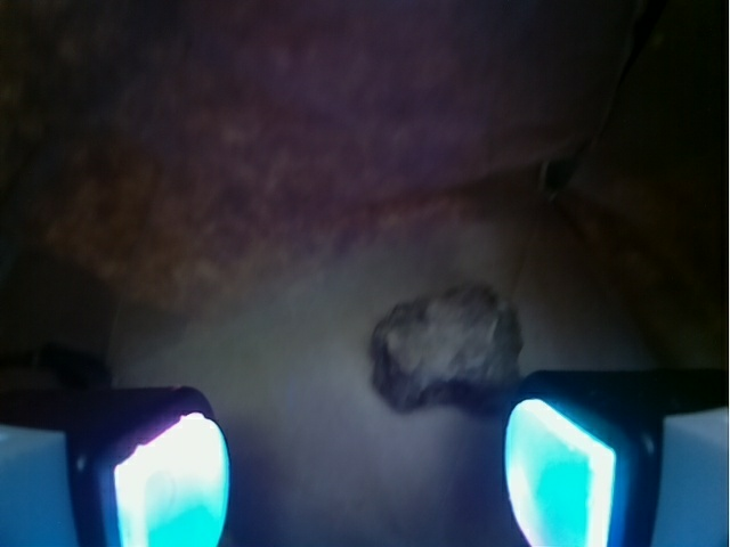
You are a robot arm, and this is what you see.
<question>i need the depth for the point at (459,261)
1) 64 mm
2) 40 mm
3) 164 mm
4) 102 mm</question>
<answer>4</answer>
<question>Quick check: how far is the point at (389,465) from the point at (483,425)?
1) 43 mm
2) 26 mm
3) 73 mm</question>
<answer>2</answer>
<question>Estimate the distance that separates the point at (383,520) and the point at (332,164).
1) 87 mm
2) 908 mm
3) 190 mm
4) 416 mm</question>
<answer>1</answer>
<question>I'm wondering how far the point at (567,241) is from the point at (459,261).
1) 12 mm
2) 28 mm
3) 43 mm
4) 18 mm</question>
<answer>2</answer>
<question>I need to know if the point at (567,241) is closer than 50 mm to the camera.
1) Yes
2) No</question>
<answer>2</answer>
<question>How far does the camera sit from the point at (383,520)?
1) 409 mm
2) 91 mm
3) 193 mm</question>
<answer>2</answer>
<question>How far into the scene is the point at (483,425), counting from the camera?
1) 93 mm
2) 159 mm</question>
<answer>1</answer>
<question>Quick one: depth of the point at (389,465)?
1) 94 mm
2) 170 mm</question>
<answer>1</answer>
